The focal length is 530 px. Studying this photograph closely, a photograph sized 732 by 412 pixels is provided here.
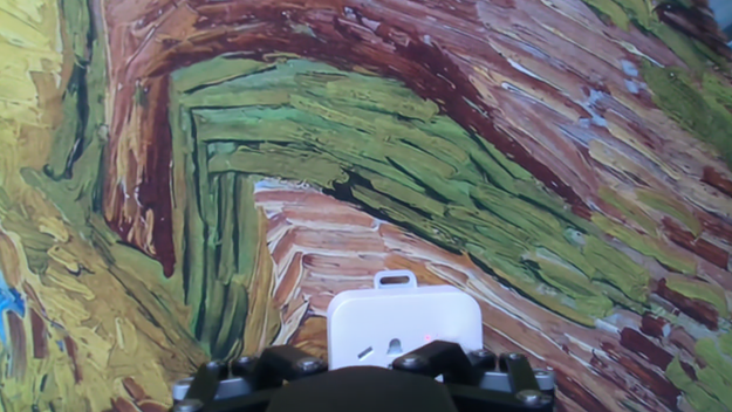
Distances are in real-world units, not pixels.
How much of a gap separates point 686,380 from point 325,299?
210mm

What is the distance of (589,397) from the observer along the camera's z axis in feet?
0.95

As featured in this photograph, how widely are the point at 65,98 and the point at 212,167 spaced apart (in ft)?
0.24

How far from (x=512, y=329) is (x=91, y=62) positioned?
251 mm

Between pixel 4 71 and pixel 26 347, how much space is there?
0.424ft

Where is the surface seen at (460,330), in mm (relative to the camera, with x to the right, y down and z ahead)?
(45, 59, 249)

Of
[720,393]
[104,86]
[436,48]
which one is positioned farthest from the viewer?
[720,393]

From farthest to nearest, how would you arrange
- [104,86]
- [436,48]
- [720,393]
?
[720,393] > [436,48] > [104,86]

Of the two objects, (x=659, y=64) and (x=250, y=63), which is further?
(x=659, y=64)

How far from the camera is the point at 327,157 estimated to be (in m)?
0.27

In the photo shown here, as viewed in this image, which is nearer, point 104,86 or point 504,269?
point 104,86

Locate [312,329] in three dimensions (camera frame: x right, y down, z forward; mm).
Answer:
(-27, 63, 268)

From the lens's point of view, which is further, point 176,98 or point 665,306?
point 665,306

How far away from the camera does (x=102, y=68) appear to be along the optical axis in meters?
0.26

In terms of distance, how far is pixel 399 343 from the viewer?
0.808 feet

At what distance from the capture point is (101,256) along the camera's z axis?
254mm

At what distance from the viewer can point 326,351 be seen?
0.27 metres

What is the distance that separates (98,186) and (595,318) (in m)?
0.27

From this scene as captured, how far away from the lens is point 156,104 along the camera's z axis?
0.26m

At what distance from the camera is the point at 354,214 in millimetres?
272

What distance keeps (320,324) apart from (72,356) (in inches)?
4.62

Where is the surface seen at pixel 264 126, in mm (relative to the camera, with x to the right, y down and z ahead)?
(-51, -40, 266)

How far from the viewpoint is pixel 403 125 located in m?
0.28
